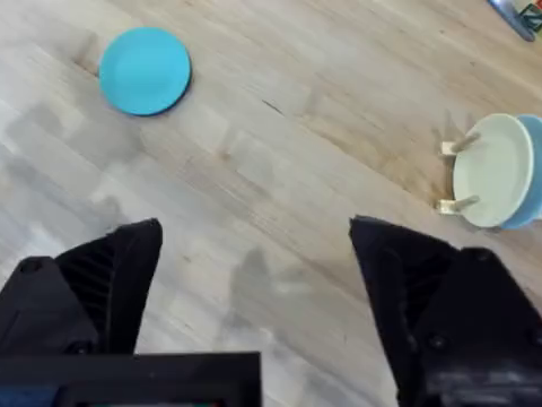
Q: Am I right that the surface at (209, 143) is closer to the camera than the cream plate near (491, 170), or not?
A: no
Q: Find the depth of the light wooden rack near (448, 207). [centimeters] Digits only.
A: 47.3
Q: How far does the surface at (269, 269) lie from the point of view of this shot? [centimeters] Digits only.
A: 48.4
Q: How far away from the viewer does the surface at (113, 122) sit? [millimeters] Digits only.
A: 508
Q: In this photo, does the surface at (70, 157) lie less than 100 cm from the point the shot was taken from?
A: yes
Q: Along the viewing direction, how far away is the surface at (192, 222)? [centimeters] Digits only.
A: 49.2
